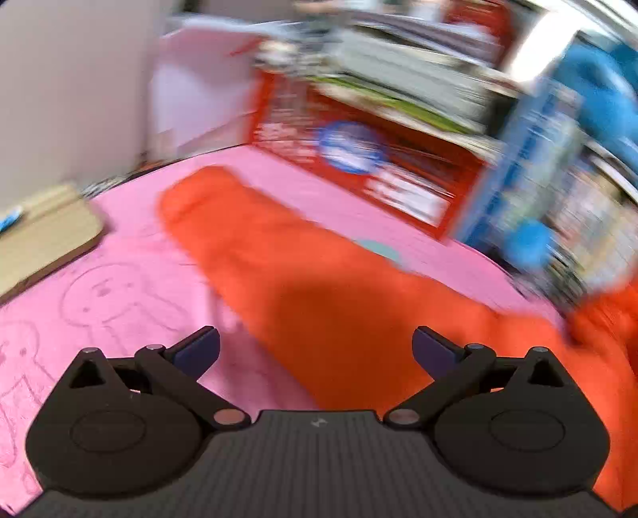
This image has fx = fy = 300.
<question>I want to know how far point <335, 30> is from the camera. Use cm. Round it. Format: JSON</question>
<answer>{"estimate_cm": 31}</answer>
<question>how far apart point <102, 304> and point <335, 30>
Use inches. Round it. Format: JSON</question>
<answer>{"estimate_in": 16}</answer>
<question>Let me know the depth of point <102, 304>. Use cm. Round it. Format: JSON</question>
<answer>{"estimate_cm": 17}</answer>
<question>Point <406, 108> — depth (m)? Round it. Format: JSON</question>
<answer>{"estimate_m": 0.28}</answer>
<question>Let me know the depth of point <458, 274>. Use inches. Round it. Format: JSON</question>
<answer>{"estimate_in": 13}</answer>
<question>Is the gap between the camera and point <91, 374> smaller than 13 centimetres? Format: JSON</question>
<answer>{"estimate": true}</answer>
